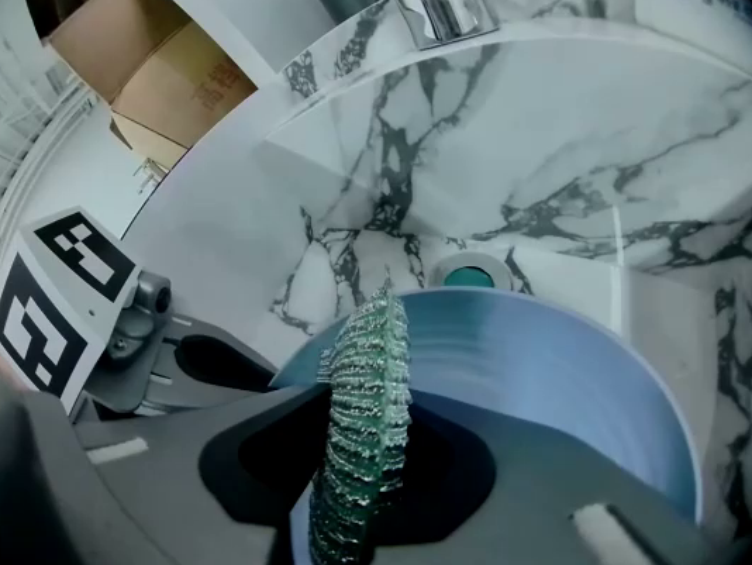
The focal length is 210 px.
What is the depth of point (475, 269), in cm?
14.5
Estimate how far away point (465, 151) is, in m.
0.096
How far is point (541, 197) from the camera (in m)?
0.091
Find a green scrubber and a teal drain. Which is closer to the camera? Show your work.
Green scrubber: pixel (358, 407), depth ≈ 7.5 cm
Teal drain: pixel (471, 271), depth ≈ 14.7 cm
Depths: 7.5 < 14.7
Closer: green scrubber
